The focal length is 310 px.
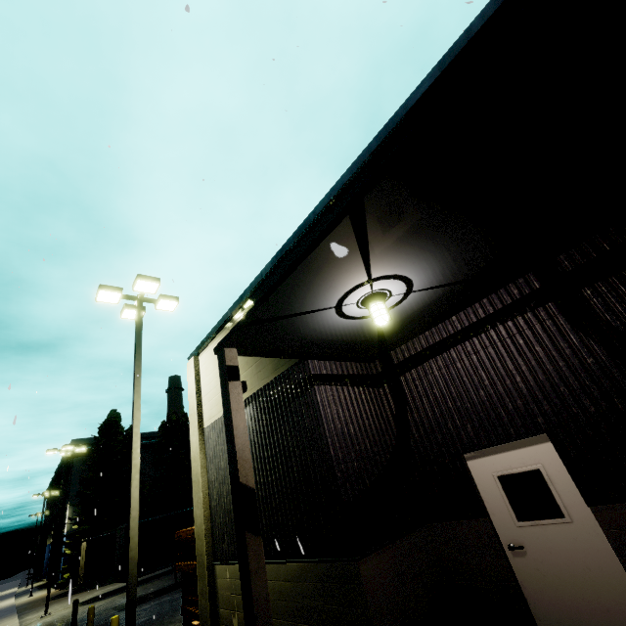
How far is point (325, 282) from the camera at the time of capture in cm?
408

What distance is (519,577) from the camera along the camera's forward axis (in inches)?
196

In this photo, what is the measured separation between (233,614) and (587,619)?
6917 millimetres

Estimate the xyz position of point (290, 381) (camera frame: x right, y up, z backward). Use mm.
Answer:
(-476, -1491, -6766)

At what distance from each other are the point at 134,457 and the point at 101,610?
52.8ft

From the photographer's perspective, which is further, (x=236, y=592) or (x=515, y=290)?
(x=236, y=592)

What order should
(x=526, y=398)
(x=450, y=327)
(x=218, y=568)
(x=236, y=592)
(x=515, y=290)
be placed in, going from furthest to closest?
(x=218, y=568) > (x=236, y=592) > (x=450, y=327) > (x=515, y=290) > (x=526, y=398)

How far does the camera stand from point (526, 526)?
4988 mm

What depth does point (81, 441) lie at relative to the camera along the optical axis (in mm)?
42531

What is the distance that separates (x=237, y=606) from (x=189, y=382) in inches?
245

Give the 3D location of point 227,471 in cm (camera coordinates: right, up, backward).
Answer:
(-229, -425, -837)

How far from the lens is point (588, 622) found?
432 cm

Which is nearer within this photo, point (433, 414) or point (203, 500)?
point (433, 414)

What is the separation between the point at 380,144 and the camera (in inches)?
219

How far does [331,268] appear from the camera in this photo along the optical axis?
3.85 metres

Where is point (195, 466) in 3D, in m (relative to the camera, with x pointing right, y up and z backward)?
(-3.59, -4.67, -9.55)

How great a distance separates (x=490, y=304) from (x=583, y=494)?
3.08m

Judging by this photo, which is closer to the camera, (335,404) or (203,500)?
(335,404)

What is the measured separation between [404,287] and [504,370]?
2503 millimetres

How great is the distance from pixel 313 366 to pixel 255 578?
349 cm

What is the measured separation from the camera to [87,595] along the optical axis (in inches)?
926

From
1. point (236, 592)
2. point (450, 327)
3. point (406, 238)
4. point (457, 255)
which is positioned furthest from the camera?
point (236, 592)

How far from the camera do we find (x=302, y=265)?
366 centimetres
